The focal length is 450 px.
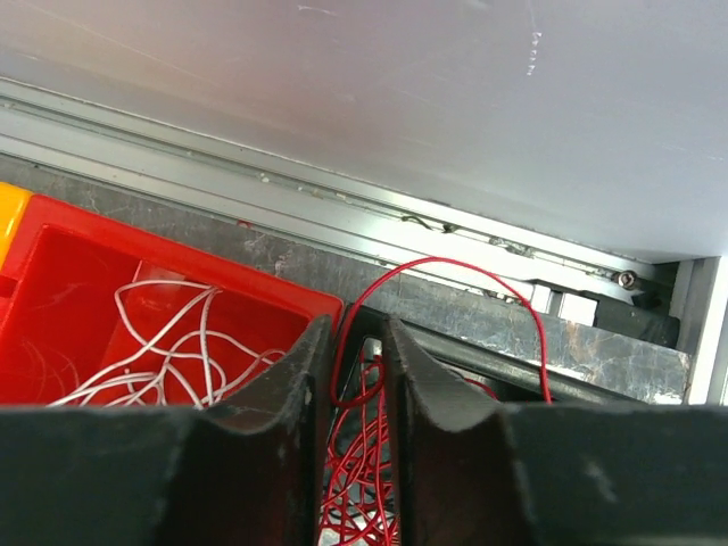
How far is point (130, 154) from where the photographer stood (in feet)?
0.923

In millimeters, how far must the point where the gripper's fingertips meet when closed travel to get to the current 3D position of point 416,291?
96

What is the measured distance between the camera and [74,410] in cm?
3.4

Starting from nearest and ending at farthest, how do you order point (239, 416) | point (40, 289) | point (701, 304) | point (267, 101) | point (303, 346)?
point (239, 416), point (303, 346), point (40, 289), point (267, 101), point (701, 304)

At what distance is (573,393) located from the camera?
0.163 meters

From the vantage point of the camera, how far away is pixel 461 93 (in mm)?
152

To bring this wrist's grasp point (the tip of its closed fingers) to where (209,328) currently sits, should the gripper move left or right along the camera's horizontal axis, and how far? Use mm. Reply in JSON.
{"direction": "left", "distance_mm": 77}

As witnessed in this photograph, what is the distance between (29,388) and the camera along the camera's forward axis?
180 mm

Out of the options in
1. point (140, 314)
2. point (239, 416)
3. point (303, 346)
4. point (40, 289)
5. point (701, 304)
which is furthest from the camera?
point (701, 304)

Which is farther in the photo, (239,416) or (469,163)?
(469,163)

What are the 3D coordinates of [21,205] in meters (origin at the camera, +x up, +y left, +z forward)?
(0.025, 0.122, 0.158)

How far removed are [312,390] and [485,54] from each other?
10.4 centimetres

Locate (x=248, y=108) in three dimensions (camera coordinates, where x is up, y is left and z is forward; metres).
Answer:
(0.082, 0.057, 0.221)

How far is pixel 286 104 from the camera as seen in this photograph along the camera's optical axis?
0.666 feet

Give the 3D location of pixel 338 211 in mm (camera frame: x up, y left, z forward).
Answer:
(40, 15, 287)

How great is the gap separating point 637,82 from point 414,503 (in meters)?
0.121

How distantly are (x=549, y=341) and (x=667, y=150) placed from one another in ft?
0.397

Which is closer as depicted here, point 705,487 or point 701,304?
point 705,487

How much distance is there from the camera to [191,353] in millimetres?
230

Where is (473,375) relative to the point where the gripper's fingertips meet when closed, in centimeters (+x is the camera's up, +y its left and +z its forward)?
(-2.2, -4.7, 2.7)

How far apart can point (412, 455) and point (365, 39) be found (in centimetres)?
11.9

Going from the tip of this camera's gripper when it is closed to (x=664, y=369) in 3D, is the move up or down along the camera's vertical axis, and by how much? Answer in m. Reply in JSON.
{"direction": "down", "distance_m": 0.035}

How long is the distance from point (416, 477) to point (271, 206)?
22.6 centimetres

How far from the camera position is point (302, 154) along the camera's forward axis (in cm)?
27.3

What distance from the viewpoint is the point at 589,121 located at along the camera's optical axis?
5.74 inches

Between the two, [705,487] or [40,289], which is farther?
[40,289]

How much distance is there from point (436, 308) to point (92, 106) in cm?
25.0
